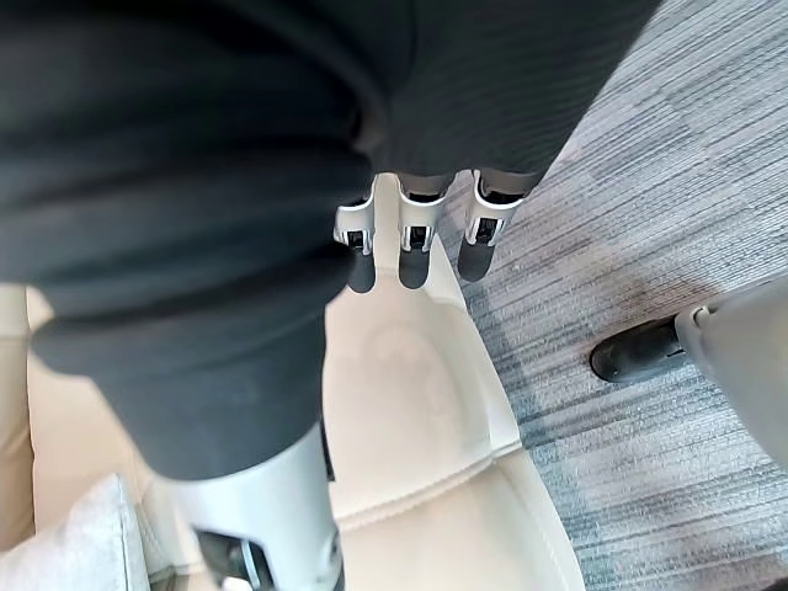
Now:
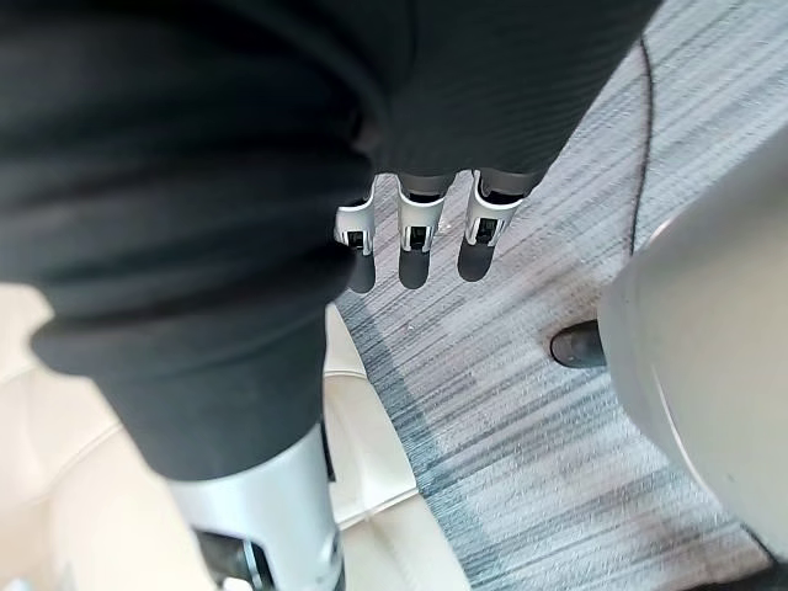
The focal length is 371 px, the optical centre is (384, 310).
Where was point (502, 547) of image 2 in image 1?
[600, 514]
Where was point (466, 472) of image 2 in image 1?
[567, 431]
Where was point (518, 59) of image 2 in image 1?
on the gripper
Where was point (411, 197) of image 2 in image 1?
on the gripper
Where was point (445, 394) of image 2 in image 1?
[554, 345]
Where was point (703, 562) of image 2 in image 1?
out of view
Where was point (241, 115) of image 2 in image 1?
on the gripper
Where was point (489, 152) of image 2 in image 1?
on the gripper
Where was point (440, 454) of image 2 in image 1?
[538, 409]
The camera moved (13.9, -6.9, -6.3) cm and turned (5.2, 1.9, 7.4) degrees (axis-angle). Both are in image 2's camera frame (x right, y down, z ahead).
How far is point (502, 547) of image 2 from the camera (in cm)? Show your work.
Same point in image 1: (600, 514)
Lens distortion: small
Corrected for the turn = (600, 514) rotated by (-5.2, -1.9, -7.4) degrees = (622, 525)
Shift in x = 622 - 502 = 120 px
Pixels from centre = 622 - 384 = 238 px
Depth = (focal length * move right - pixels from centre * move ahead) / shift = (371 * 13.9 - 238 * (-6.3)) / 120 = (5156.9 - (-1499.4)) / 120 = 6656.3 / 120 = 55.5 cm
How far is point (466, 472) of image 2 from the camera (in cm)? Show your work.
Same point in image 1: (567, 431)
Lens distortion: small
Corrected for the turn = (567, 431) rotated by (-5.2, -1.9, -7.4) degrees = (574, 442)
Shift in x = 574 - 466 = 108 px
Pixels from centre = 574 - 384 = 190 px
Depth = (focal length * move right - pixels from centre * move ahead) / shift = (371 * 13.9 - 190 * (-6.3)) / 108 = (5156.9 - (-1197)) / 108 = 6353.9 / 108 = 58.8 cm
